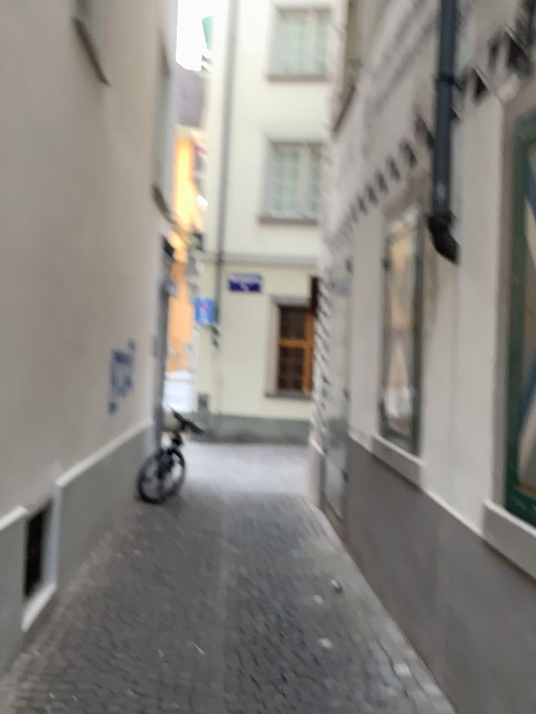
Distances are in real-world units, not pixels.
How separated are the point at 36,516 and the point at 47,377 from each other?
0.76m

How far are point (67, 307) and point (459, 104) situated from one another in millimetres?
2572

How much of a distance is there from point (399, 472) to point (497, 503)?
5.26 feet

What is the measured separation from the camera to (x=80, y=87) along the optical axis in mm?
4728

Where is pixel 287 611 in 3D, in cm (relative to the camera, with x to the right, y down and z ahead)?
(12, 161, 460)

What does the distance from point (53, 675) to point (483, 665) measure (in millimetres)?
1947

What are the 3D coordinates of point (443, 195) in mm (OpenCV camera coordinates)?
(841, -776, 3513)

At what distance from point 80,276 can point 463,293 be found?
2.65 m

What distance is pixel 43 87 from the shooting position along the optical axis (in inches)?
147

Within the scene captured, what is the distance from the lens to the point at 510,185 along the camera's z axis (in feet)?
9.02

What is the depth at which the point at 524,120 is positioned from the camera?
8.73 feet

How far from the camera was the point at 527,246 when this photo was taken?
263 centimetres

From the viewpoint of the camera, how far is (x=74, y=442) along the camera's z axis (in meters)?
4.87

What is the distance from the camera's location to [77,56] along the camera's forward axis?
181 inches

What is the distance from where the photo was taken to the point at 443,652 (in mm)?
3495

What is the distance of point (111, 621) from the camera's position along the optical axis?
13.6 feet

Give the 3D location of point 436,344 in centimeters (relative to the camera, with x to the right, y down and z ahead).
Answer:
(89, -7, 386)

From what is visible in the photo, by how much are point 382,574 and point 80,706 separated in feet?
7.54
